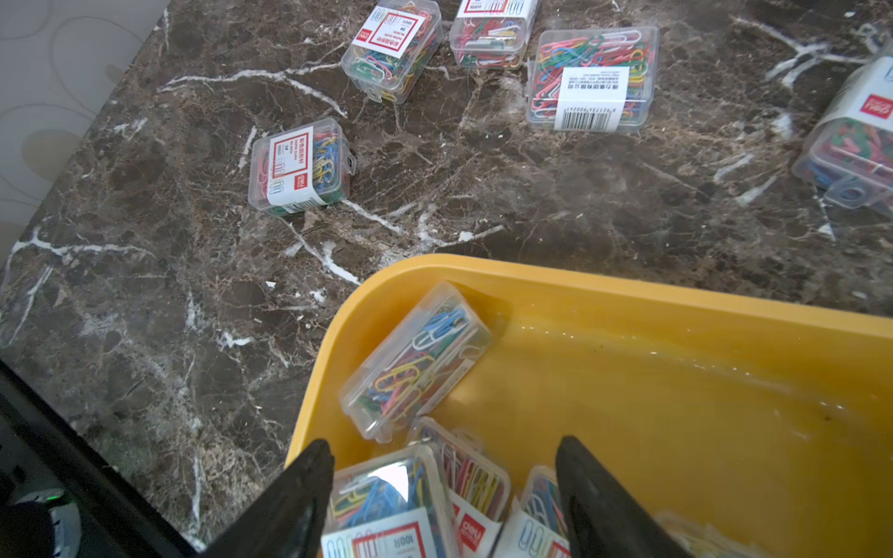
Prompt: Do I correct left or right to get aligned with the yellow tray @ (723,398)?
Response: I'm going with right.

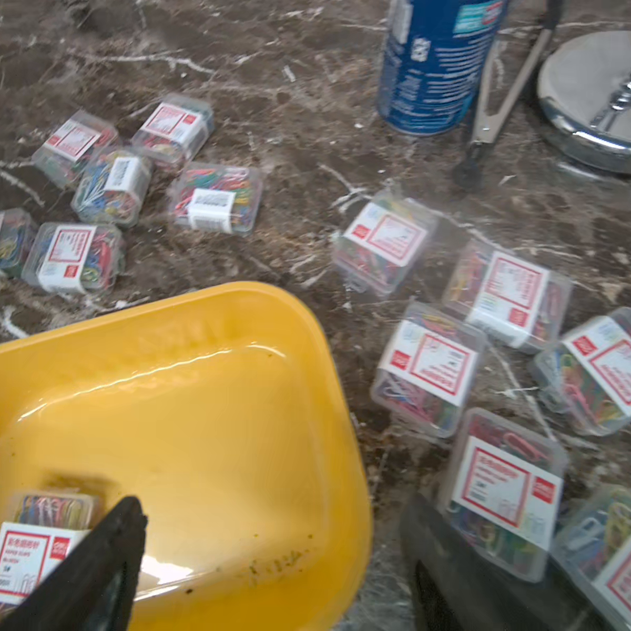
Prompt: Do I correct left or right to get aligned with the yellow tray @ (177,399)?
Response: I'm going with left.

